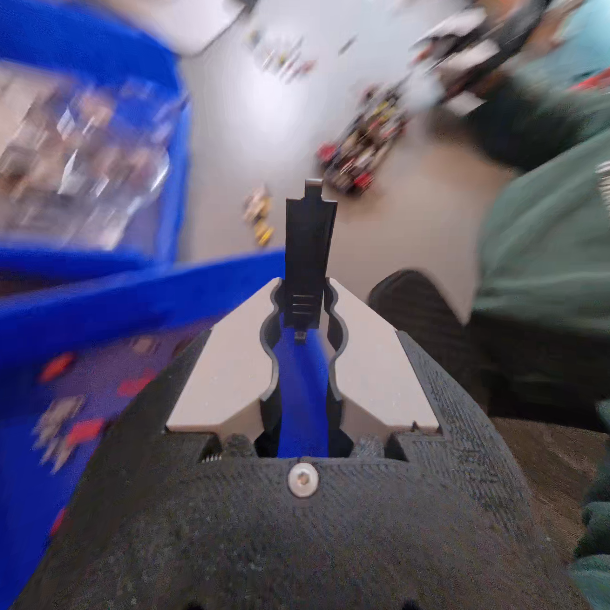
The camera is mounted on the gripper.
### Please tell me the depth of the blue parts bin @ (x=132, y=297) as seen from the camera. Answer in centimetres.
19.2 cm

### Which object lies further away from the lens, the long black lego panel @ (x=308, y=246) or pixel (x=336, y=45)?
Pixel (x=336, y=45)

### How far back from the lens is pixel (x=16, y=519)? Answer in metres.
0.200 m

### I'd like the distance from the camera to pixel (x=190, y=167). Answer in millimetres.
322 mm

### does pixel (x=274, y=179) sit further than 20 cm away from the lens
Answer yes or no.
Yes

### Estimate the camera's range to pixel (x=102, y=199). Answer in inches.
8.4 in

